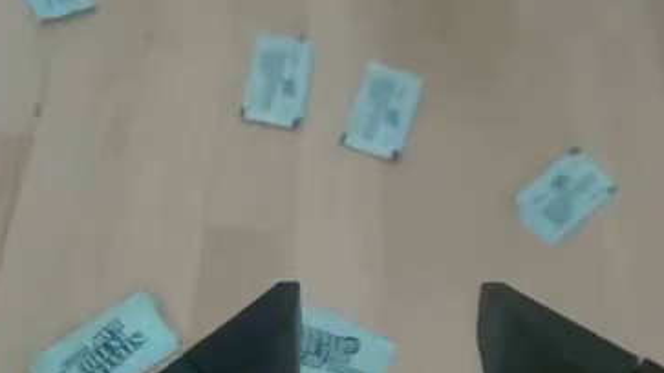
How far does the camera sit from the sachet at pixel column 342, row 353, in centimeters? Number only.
28.2
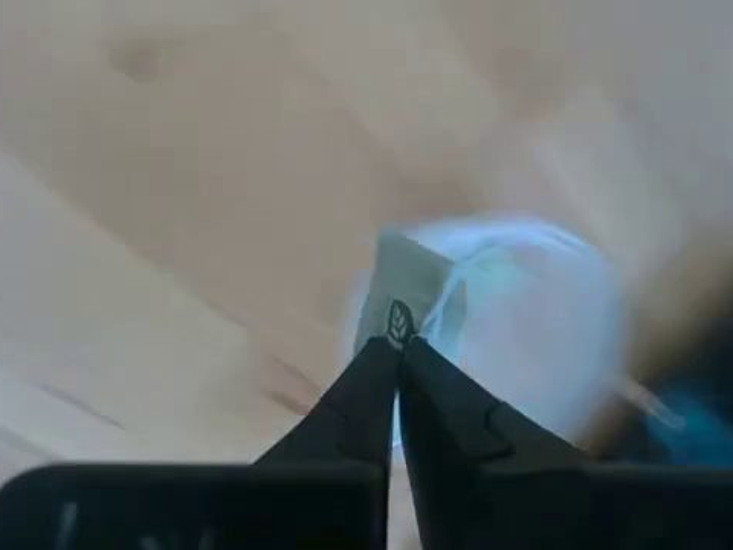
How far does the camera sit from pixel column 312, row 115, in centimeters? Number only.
18.9
